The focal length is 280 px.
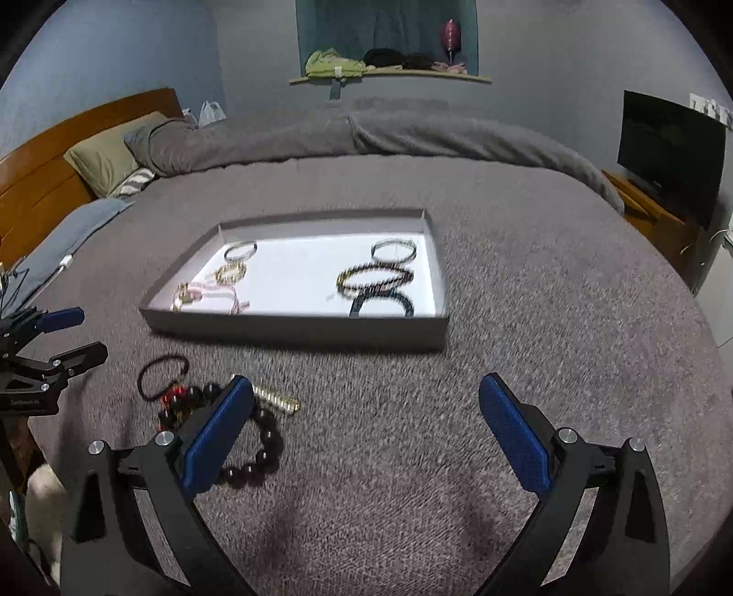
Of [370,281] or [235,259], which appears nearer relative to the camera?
[370,281]

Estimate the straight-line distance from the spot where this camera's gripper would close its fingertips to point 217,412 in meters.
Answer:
0.07

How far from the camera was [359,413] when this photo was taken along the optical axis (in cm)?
17.8

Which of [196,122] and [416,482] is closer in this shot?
[416,482]

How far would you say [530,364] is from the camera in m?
0.18

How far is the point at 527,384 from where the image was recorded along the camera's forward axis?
0.17m

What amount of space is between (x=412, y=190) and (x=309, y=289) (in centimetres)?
30.7

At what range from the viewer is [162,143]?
0.89 m

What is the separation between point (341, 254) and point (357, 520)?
26.6 cm

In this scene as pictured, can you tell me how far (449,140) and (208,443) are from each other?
2.637 ft

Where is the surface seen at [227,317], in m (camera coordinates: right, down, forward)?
(-0.106, 0.013, 0.205)

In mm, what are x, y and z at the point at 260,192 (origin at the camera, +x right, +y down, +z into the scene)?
(-224, -237, 559)

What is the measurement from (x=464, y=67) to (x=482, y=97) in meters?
0.32

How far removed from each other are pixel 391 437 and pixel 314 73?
2.48 metres

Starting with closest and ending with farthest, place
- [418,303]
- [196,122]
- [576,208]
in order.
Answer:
[418,303]
[576,208]
[196,122]

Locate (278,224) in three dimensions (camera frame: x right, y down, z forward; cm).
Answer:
(-11.3, -10.2, 36.0)

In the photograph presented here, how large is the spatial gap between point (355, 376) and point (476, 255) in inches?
7.86

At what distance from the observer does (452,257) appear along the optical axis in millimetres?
300

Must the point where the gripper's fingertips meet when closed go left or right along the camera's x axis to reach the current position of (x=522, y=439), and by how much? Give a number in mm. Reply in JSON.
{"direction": "right", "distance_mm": 48}

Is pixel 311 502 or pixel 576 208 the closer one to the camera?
pixel 311 502

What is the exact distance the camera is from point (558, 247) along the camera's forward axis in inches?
11.90

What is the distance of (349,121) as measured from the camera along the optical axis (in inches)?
28.29

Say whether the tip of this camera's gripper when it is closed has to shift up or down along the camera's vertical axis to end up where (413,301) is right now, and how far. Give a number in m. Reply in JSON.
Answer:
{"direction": "up", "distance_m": 0.036}

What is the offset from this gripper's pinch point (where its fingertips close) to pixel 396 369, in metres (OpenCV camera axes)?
(0.023, 0.013, 0.069)

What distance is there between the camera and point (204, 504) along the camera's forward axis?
0.446 ft

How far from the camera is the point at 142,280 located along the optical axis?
343 millimetres

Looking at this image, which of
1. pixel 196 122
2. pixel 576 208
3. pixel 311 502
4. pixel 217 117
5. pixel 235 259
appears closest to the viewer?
pixel 311 502
